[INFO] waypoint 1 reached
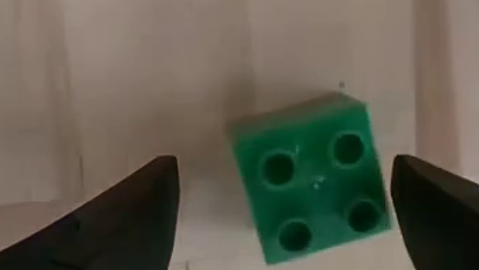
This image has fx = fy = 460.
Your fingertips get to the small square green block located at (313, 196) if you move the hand 0.4 centimetres to the right, 0.2 centimetres down and 0.8 centimetres back.
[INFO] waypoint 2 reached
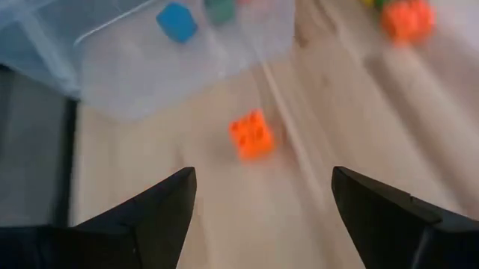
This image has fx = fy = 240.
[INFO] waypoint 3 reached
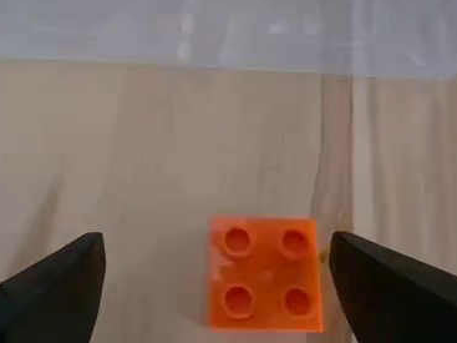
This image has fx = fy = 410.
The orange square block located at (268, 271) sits 1.4 centimetres from the gripper's fingertips.
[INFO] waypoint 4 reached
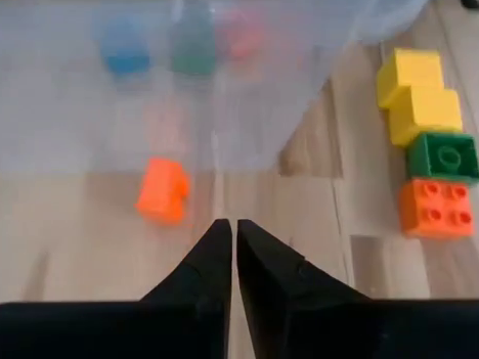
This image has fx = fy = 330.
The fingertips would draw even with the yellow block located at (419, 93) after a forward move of 12.9 centimetres.
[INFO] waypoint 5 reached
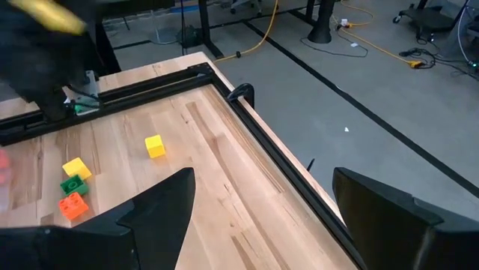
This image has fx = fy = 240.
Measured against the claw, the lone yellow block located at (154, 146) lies left.
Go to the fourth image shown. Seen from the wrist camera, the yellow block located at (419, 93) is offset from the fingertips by 13.1 centimetres to the right.
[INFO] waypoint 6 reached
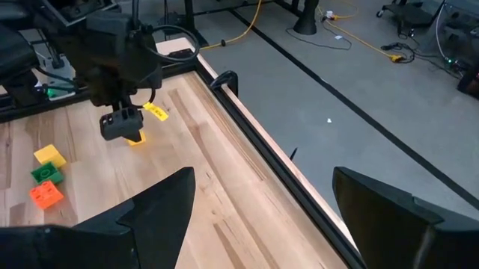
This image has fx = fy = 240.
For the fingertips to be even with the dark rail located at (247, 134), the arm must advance 37.5 centimetres.
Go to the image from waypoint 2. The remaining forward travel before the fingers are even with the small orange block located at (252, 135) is 10.0 centimetres.
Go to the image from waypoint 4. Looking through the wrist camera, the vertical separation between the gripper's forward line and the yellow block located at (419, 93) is 3.0 centimetres up.
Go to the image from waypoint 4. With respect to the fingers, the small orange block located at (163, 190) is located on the left.
